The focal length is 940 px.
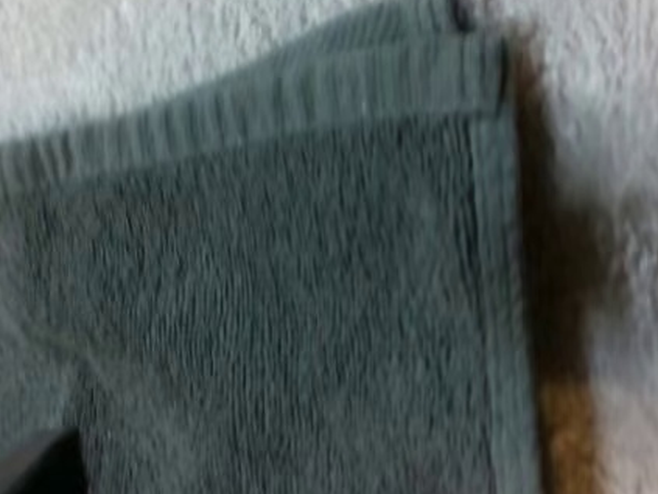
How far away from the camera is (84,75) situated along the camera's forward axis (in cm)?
26.8

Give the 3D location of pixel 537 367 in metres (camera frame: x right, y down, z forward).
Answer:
(0.040, 0.023, 0.181)

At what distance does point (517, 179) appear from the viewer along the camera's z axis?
0.178 meters

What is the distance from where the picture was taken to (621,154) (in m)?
0.169

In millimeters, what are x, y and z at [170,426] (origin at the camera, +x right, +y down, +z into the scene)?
(-42, 48, 252)

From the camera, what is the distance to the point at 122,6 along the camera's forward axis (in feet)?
0.841

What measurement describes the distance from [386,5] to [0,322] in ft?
0.568

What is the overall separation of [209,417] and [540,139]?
113 millimetres

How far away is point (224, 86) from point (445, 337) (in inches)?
3.35

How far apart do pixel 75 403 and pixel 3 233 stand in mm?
59

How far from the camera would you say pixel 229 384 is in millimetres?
233

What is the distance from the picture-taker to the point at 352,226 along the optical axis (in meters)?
0.205

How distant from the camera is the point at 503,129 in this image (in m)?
0.178

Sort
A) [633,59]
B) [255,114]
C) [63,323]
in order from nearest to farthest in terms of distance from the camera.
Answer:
[633,59] → [255,114] → [63,323]

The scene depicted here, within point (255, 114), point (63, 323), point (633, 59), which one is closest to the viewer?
point (633, 59)

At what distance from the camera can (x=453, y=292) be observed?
7.44 inches

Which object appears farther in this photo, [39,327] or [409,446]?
[39,327]

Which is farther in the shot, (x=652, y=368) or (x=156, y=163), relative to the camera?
(x=156, y=163)

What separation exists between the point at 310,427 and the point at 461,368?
0.045m

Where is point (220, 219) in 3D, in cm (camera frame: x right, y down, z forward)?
(-2.7, -0.7, 23.1)

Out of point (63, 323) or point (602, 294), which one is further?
point (63, 323)

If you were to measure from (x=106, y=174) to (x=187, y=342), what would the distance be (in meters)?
0.054

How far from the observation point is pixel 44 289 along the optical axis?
28.6 centimetres
